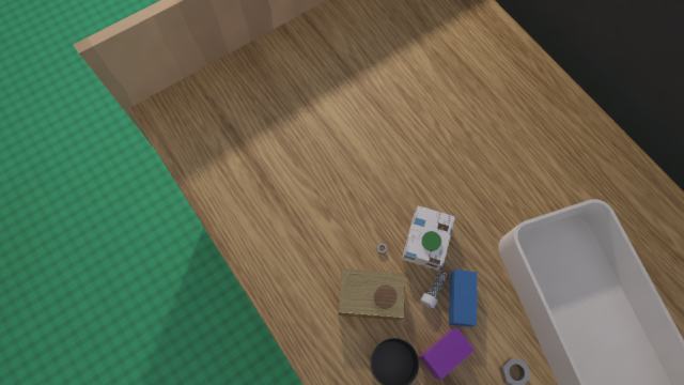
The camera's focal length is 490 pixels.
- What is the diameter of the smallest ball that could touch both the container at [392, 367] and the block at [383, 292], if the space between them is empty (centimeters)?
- Roughly 3.1 centimetres.
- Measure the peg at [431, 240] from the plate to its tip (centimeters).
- Roughly 0.7 centimetres.
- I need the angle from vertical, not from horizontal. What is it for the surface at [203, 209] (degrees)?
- Roughly 90 deg.
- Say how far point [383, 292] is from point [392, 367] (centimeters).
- Roughly 12.5 centimetres.
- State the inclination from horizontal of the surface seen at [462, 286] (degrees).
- Roughly 0 deg.
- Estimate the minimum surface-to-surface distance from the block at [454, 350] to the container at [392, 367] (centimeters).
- Roughly 0.8 centimetres.
